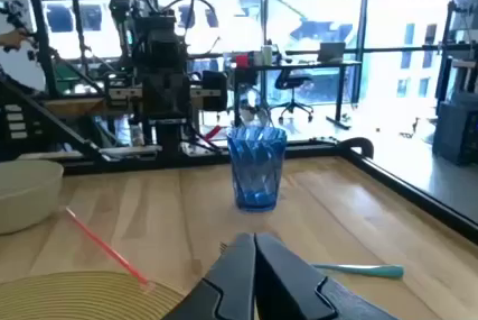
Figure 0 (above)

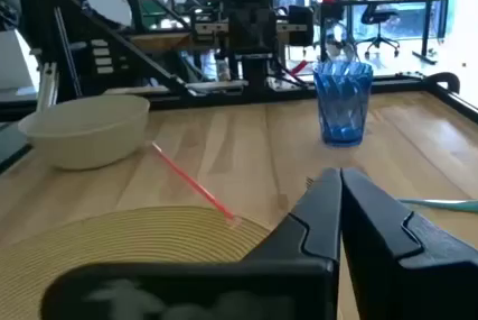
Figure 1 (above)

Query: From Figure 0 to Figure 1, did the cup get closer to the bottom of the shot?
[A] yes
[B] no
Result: [B] no
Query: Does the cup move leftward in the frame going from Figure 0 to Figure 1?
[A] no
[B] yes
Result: [A] no
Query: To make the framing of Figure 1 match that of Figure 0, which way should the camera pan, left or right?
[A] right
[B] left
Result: [A] right
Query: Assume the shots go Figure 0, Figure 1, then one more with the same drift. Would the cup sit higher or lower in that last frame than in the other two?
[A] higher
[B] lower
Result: [A] higher
